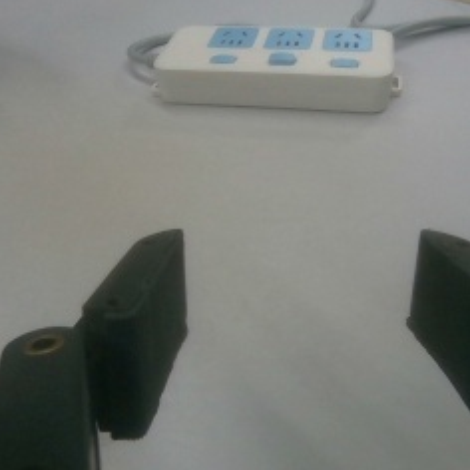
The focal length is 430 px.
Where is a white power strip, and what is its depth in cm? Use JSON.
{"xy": [279, 66], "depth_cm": 29.2}
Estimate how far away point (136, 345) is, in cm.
6.8
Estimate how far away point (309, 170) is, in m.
0.26
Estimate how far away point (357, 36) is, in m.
0.31
